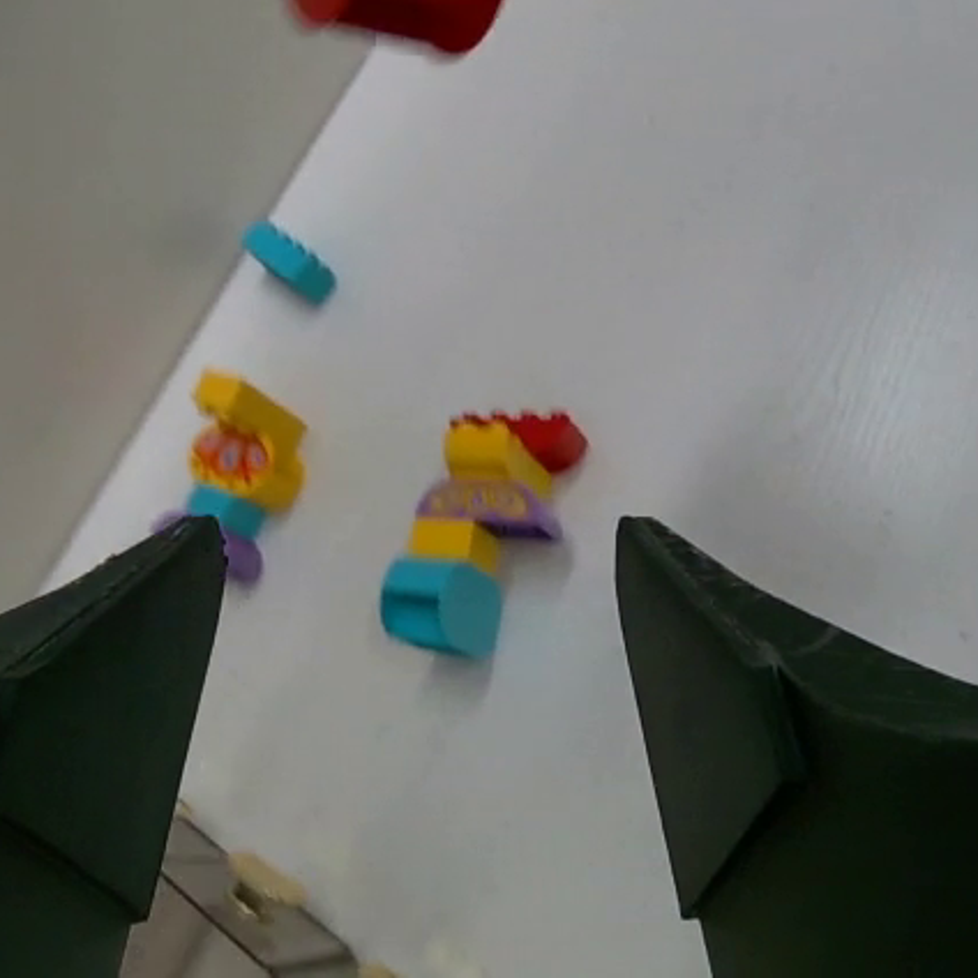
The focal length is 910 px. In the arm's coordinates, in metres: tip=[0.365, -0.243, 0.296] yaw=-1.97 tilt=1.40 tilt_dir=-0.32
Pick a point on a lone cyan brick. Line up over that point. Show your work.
Lone cyan brick: at (291, 259)
Going straight down, the gripper lands at: (742, 762)
Error right in the picture ~ -0.215 m
Error up in the picture ~ 0.307 m
Picture right, in the arm's axes = (cos(yaw), sin(yaw)) = (cos(-1.97), sin(-1.97)) = (-0.389, -0.921)
Picture up, in the arm's axes = (-sin(yaw), cos(yaw)) = (0.921, -0.389)
Move = error right * picture right + error up * picture up = -0.215 * (-0.389, -0.921) + 0.307 * (0.921, -0.389) = (0.366, 0.079) m
Goal = tip + move = (0.365, -0.243) + (0.366, 0.079) = (0.731, -0.164) m
Length of the move = sqrt(0.366**2 + 0.079**2) = 0.374 m
Lined up before the move (within 0.02 m)? 0.374 >= 0.02, so no
